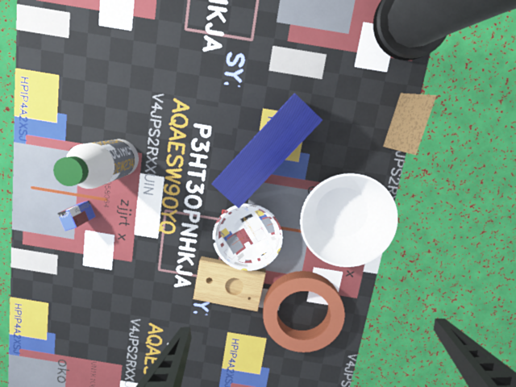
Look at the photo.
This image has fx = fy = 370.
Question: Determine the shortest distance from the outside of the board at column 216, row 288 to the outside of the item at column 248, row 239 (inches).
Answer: 0.4

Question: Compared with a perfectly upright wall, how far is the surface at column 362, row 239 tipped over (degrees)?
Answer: 37

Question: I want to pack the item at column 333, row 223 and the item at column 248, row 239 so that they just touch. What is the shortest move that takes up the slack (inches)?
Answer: 1.1

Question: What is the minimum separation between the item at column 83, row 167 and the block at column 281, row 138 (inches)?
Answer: 4.5

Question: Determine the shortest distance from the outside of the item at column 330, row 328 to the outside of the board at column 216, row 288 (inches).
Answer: 0.3

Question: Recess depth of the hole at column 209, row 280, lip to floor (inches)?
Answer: 0.4

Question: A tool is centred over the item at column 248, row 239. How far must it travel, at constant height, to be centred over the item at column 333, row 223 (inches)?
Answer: 5.2

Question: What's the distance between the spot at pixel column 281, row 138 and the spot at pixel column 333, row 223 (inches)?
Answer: 6.3

